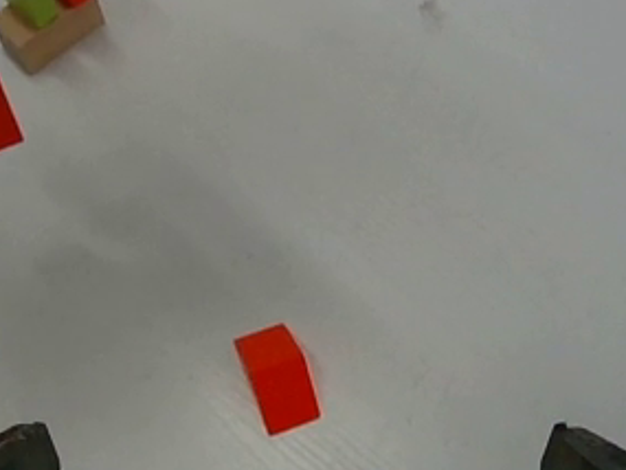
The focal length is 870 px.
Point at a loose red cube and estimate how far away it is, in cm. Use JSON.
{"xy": [275, 378], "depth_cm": 37.2}
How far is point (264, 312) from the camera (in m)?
0.402
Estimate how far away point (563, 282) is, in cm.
40.8
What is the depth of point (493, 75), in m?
0.445
